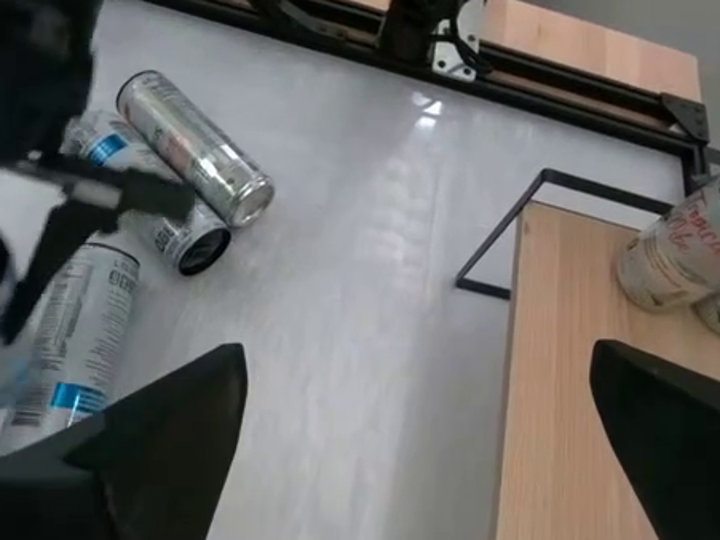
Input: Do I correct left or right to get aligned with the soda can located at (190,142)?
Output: My answer: left.
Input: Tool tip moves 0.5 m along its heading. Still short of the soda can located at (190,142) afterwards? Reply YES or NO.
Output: NO
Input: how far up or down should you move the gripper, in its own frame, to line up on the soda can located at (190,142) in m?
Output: About 0.014 m up.
